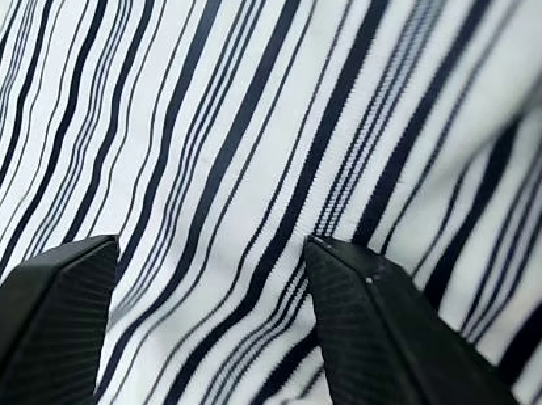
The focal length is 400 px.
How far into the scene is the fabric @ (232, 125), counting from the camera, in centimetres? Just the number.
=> 10.6
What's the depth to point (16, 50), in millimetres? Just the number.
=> 137
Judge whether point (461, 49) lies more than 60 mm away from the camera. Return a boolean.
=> True
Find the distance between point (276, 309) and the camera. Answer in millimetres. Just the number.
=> 104
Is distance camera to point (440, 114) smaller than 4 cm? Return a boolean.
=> False
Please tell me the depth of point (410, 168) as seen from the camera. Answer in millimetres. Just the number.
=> 89
